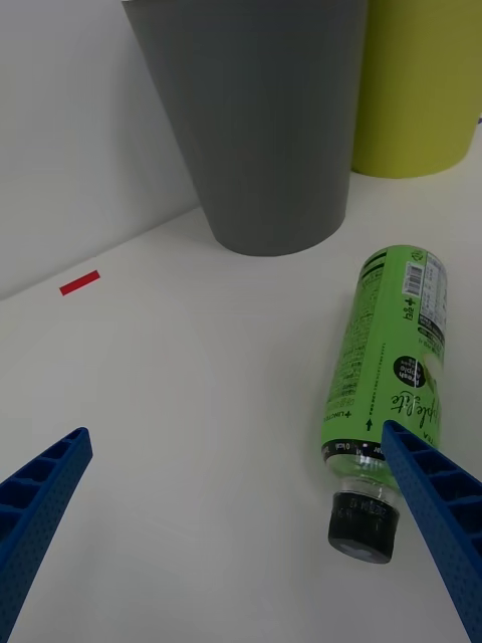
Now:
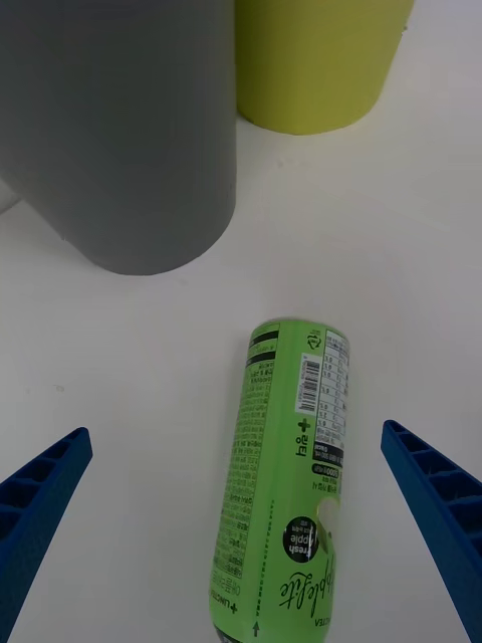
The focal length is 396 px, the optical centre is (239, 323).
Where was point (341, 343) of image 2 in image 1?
[440, 265]
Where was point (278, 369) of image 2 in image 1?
[387, 270]
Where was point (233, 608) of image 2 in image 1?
[347, 414]
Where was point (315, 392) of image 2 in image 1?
[419, 284]
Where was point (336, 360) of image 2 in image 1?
[436, 272]
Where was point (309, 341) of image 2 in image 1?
[413, 255]
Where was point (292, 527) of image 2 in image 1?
[401, 361]
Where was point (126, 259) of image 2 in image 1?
[259, 234]
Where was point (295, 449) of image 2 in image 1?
[403, 314]
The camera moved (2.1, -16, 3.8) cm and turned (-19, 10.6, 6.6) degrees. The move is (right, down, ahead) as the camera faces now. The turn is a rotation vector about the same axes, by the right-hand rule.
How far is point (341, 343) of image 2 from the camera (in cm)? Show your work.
Same point in image 1: (440, 265)
Lens distortion: small
Without the rotation = (440, 265) rotated by (19, -10.6, -6.6) degrees = (356, 108)
Parallax in y = 108 − 343 = -235 px
Pixels from centre = 108 − 323 = -215 px
Depth = (focal length × move down − pixels from centre × move ahead) / parallax = (396 × (-16) − (-215) × 3.8) / (-235) = (-6336 − (-817)) / (-235) = -5519 / (-235) = 23.5 cm
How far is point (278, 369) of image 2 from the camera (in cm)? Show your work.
Same point in image 1: (387, 270)
Lens distortion: small
Without the rotation = (387, 270) rotated by (19, -10.6, -6.6) degrees = (304, 117)
Parallax in y = 117 − 369 = -252 px
Pixels from centre = 117 − 323 = -206 px
Depth = (focal length × move down − pixels from centre × move ahead) / parallax = (396 × (-16) − (-206) × 3.8) / (-252) = (-6336 − (-782.8)) / (-252) = -5553.2 / (-252) = 22.0 cm
